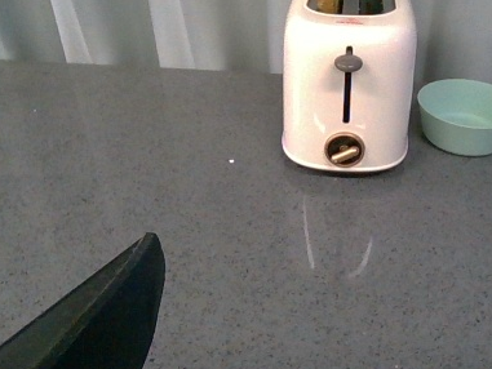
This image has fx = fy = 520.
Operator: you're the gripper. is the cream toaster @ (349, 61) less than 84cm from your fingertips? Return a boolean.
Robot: True
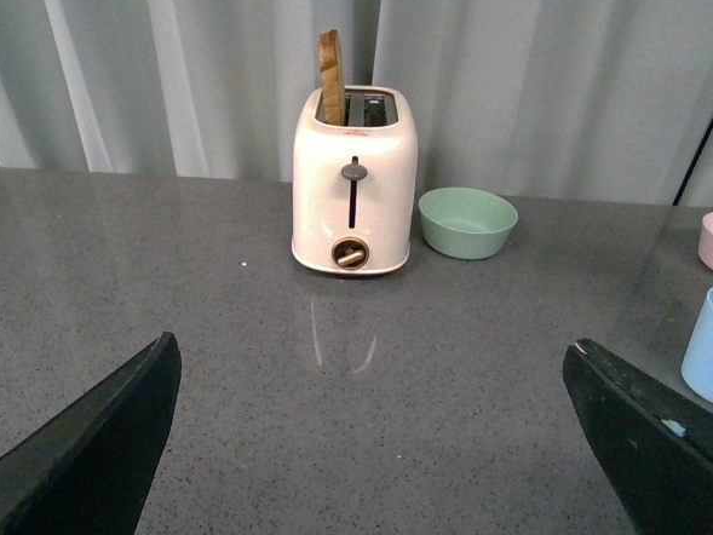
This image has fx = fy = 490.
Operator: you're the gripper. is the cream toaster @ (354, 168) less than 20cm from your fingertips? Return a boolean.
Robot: False
